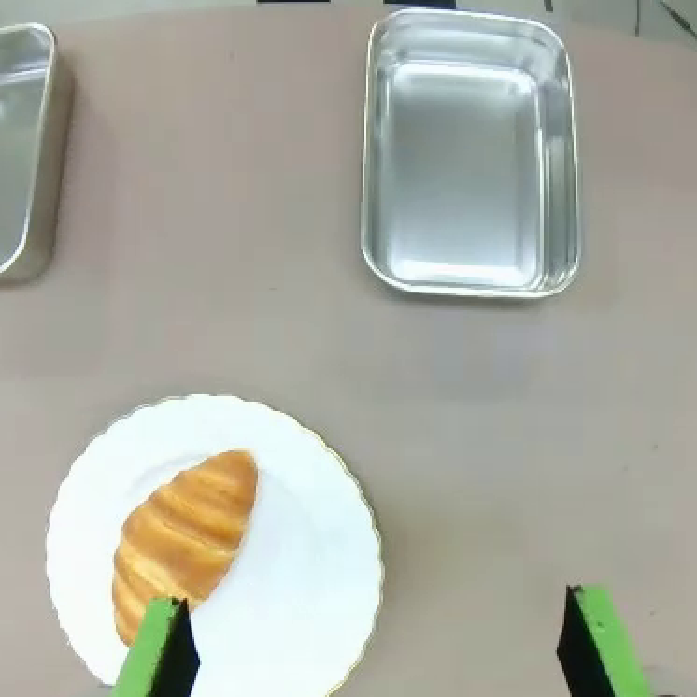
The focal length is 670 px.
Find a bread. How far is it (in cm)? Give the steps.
Location: (180, 540)
Edges: (143, 501), (218, 582)
Size in pixels = √((218 - 143)² + (582 - 501)²) = 110 px
True size ≈ 6.7 cm
Depth = focal length × true size / size in pixels = 670 × 6.7 / 110 = 40.8 cm
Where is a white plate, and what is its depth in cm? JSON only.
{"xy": [283, 626], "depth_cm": 42.0}
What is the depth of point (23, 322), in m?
0.430
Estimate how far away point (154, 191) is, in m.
0.426
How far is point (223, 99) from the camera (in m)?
0.423
